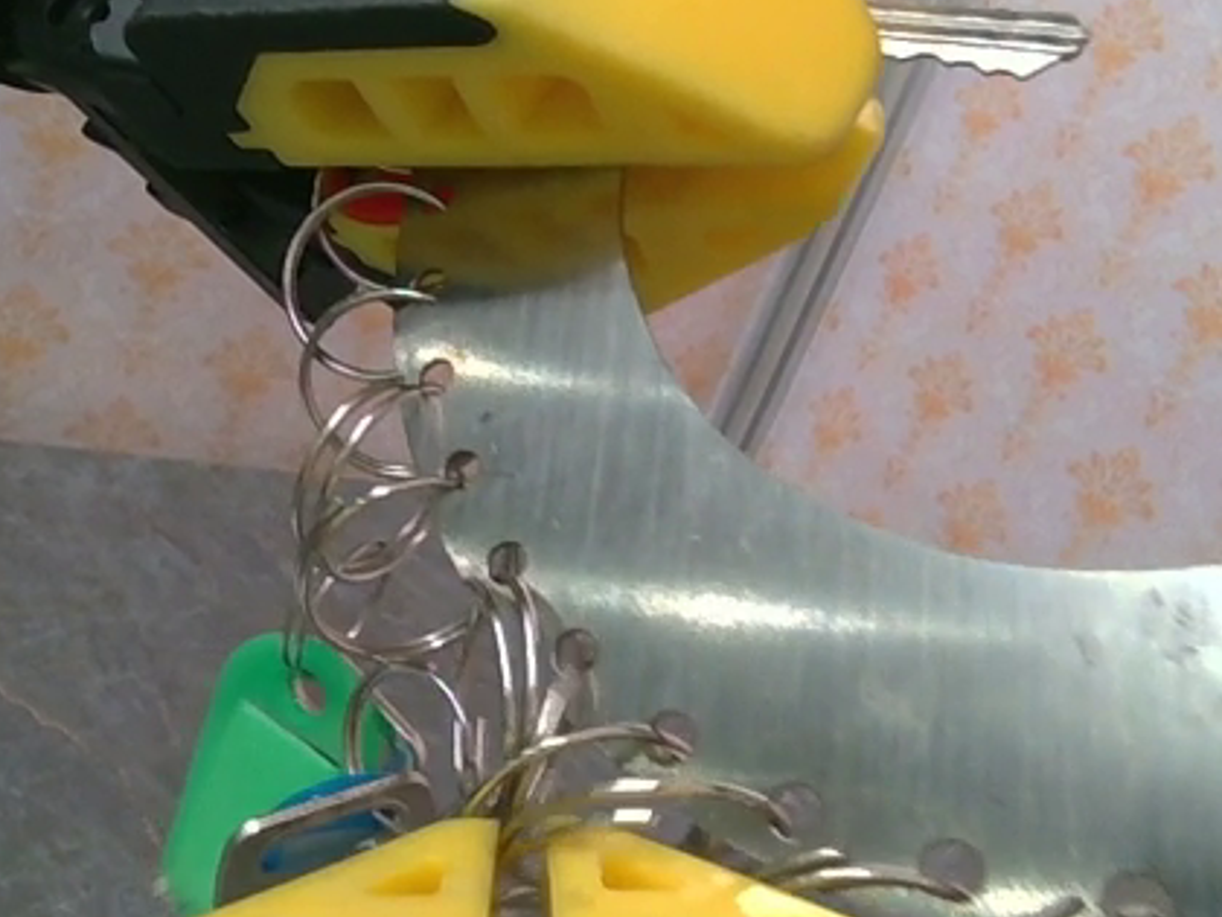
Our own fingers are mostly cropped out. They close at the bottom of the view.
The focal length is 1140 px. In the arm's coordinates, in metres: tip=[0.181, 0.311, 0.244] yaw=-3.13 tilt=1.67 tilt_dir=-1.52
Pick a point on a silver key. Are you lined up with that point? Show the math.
Silver key: pixel (979, 39)
Spot straight below the gripper: (528, 872)
Gap right in the image ≈ 0.022 m
Gap up in the image ≈ 0.048 m
Image right, in the arm's axes = (cos(yaw), sin(yaw)) = (cos(-3.13), sin(-3.13)) = (-1.000, -0.012)
Image up, in the arm's axes = (-sin(yaw), cos(yaw)) = (0.012, -1.000)
Move = gap right · image right + gap up · image up = 0.022 · (-1.000, -0.012) + 0.048 · (0.012, -1.000) = (-0.021, -0.048) m
New position = tip + move = (0.181, 0.311) + (-0.021, -0.048) = (0.160, 0.263) m
Length of the move = √((-0.021)² + (-0.048)²) = 0.052 m
Lined up (within 0.02 m)? 0.052 ≥ 0.02, so no
